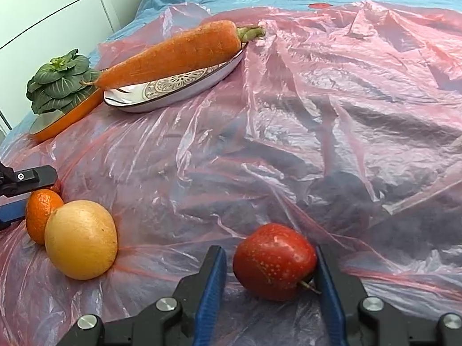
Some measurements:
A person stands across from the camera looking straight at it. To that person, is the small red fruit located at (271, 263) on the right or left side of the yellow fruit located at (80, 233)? Left
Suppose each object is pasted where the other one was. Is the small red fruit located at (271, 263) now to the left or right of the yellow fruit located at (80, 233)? Left
